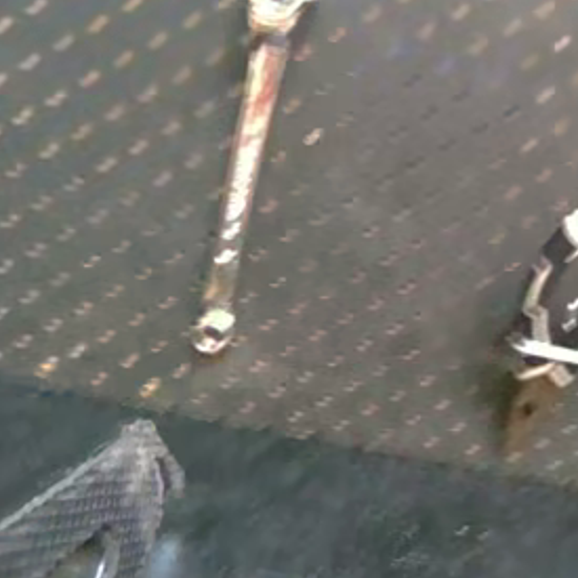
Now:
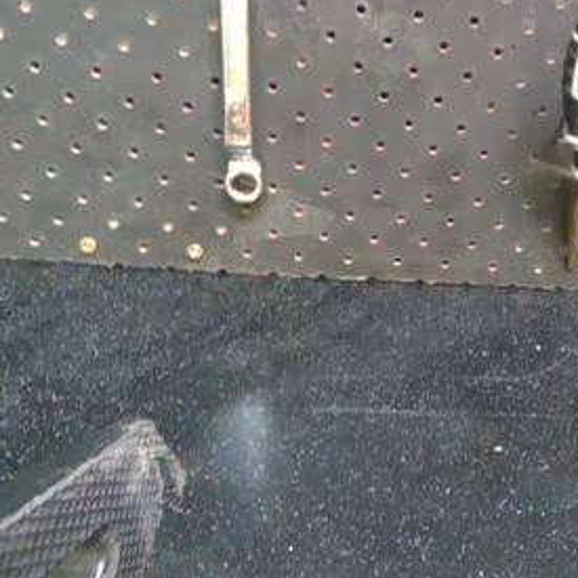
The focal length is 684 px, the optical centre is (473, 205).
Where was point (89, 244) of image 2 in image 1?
[44, 369]
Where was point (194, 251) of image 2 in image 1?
[147, 389]
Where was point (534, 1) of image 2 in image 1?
[504, 217]
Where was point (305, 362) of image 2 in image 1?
[236, 522]
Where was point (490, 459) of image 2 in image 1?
out of view
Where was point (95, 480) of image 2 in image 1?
on the gripper
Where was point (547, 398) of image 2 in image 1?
out of view
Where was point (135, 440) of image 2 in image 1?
on the gripper
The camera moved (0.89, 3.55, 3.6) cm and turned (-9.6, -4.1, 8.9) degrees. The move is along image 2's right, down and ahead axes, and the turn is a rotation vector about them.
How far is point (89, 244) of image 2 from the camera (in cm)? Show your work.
In image 1: (44, 369)
Lens distortion: small
With the camera's turn undone = (44, 369) rotated by (9.6, 4.1, -8.9) degrees = (141, 304)
Disparity in y = 304 - 244 = 60 px
Pixels from centre = 304 - 205 = 99 px
Depth = (focal length * move down - pixels from centre * move ahead) / disparity = (684 * 3.55 - 99 * 3.6) / 60 = (2428.2 - 356.4) / 60 = 2071.8 / 60 = 34.5 cm
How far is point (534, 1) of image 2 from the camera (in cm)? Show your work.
In image 1: (504, 217)
Lens distortion: small
With the camera's turn undone = (504, 217) rotated by (9.6, 4.1, -8.9) degrees = (546, 93)
Disparity in y = 93 - 1 = 92 px
Pixels from centre = 93 - 205 = -112 px
Depth = (focal length * move down - pixels from centre * move ahead) / disparity = (684 * 3.55 - (-112) * 3.6) / 92 = (2428.2 - (-403.2)) / 92 = 2831.4 / 92 = 30.8 cm
